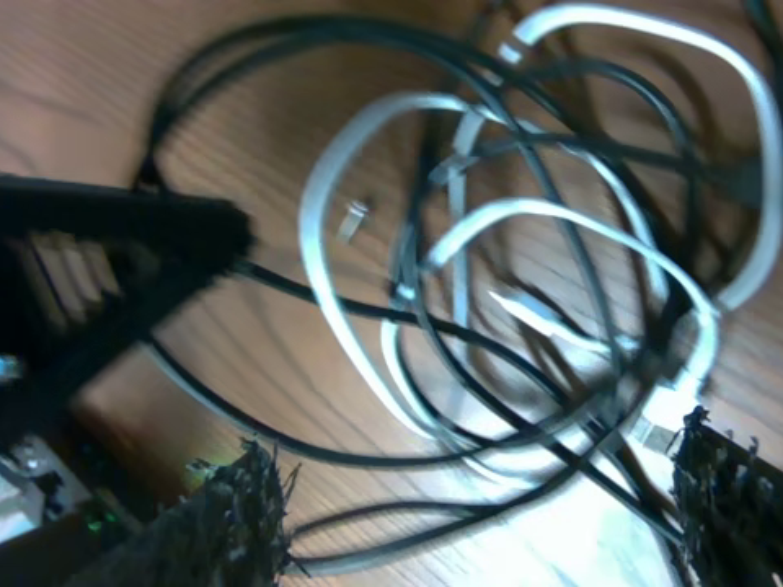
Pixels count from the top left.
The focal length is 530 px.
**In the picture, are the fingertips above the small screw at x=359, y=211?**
No

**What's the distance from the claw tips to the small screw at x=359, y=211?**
About 6.2 in

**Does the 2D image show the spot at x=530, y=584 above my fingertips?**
No

